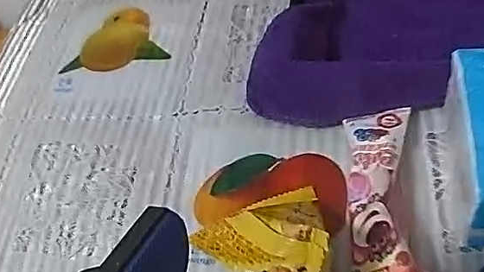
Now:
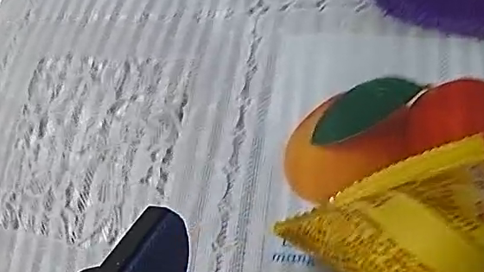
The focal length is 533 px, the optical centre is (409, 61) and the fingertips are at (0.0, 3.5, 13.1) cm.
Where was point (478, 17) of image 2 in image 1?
[314, 116]
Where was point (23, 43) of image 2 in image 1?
[25, 133]
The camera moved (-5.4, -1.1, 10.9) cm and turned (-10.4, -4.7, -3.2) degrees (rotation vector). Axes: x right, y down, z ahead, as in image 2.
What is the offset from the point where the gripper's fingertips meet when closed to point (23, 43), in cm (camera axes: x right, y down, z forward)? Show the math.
Match in image 1: (25, 133)
Lens distortion: too large to triangulate
Depth by eye ≈ 19.6 cm
Right of the camera ≈ -17.6 cm
Down from the camera ≈ -0.8 cm
From the fingertips = (right, down, depth) - fingertips = (-17.6, -0.8, 19.6) - (0.0, 3.5, 13.1) = (-17.6, -4.3, 6.5) cm
Would closing now pinch that exact spot? no
